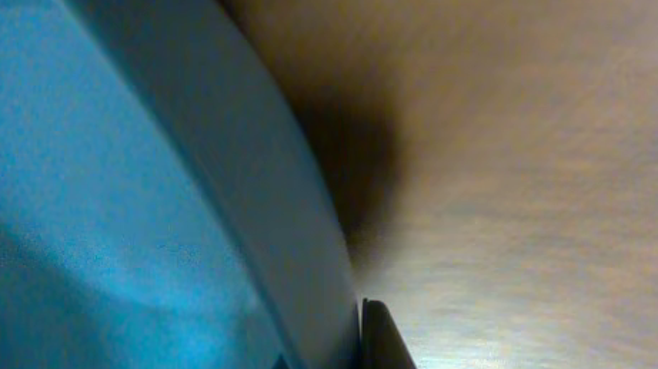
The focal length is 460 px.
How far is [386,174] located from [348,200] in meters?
0.013

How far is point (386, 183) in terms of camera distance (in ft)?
0.343

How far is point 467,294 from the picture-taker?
0.109 meters

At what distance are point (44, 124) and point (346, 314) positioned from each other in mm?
100

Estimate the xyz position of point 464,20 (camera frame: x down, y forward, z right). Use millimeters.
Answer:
(-29, 81, 24)

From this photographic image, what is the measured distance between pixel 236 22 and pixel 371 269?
0.224 ft

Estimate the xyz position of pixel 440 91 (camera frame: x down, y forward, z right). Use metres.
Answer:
(-0.018, 0.089, 0.022)

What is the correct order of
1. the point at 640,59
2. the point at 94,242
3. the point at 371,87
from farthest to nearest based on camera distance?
1. the point at 94,242
2. the point at 371,87
3. the point at 640,59

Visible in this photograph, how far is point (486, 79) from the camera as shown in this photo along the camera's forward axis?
0.084 meters

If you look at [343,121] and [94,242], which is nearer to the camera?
[343,121]

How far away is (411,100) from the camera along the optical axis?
0.093 metres

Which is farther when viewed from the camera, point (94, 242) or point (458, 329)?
point (94, 242)

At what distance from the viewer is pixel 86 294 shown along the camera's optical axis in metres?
0.151

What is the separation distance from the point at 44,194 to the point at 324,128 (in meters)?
0.091

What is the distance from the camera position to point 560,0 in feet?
0.239

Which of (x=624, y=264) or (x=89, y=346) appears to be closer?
(x=624, y=264)

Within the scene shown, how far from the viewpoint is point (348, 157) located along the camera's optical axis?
0.106 metres

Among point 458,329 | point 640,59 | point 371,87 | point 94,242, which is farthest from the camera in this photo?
point 94,242

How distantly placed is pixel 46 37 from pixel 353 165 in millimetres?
80

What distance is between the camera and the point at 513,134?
0.087m

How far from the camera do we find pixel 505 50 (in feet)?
0.264

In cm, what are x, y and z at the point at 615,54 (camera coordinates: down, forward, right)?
(-2.1, 7.3, 4.7)
